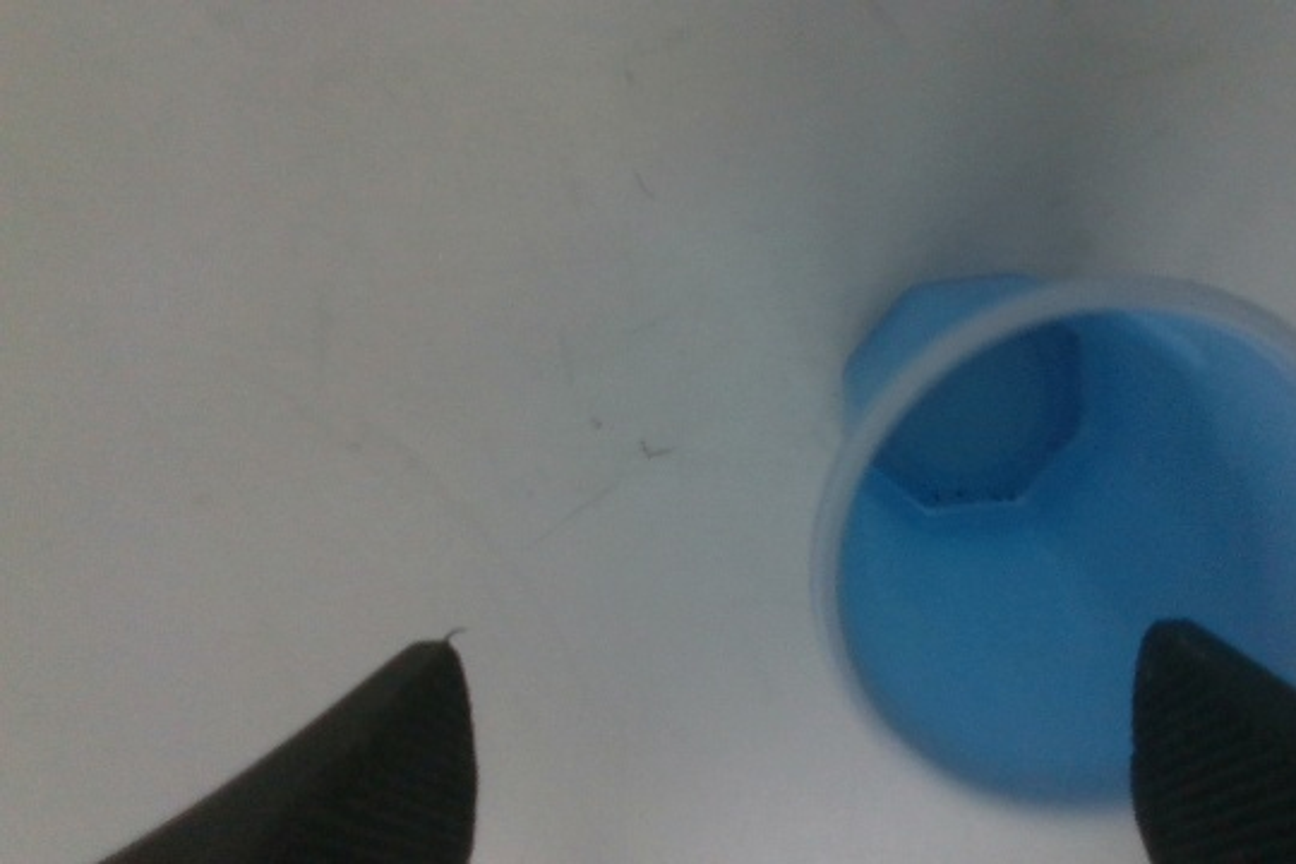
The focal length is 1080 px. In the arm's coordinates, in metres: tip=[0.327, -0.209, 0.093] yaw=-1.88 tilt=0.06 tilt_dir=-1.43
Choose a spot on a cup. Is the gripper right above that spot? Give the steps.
Cup: at (1105, 553)
Going straight down, the gripper lands at: (766, 418)
Gap right in the image ≈ 0.061 m
Gap up in the image ≈ -0.024 m
Image right, in the arm's axes = (cos(yaw), sin(yaw)) = (cos(-1.88), sin(-1.88)) = (-0.304, -0.953)
Image up, in the arm's axes = (-sin(yaw), cos(yaw)) = (0.953, -0.304)
Move = gap right × image right + gap up × image up = 0.061 × (-0.304, -0.953) + (-0.024) × (0.953, -0.304) = (-0.041, -0.051) m
Goal = tip + move = (0.327, -0.209) + (-0.041, -0.051) = (0.286, -0.260) m
Distance to move = √((-0.041)² + (-0.051)²) = 0.065 m
Lined up (within 0.02 m)? 0.065 ≥ 0.02, so no
